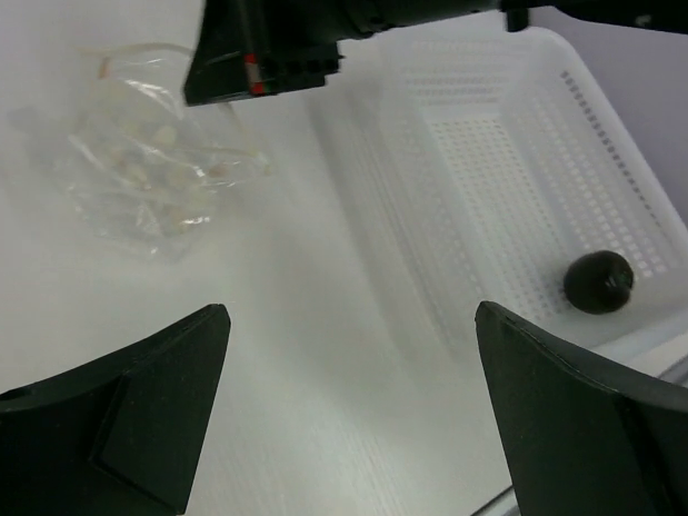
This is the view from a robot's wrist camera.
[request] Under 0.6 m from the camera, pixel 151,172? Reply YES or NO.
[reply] YES
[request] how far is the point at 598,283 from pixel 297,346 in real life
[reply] about 0.302 m
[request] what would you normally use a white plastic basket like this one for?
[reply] it's normally used for storing, sorting or carrying small items.
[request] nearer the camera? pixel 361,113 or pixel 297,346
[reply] pixel 297,346
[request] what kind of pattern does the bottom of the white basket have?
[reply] it has a grid of lots of small holes.
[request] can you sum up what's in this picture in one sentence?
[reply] a robot gripper's dark jaws are over a pale surface with a clear plastic bag of small things on the left, a white plastic basket holding a dark round object on the right, and a black mechanical part across the top.
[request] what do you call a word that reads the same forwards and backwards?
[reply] it's called a palindrome, like 'level'.
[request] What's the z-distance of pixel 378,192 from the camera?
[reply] about 0.449 m
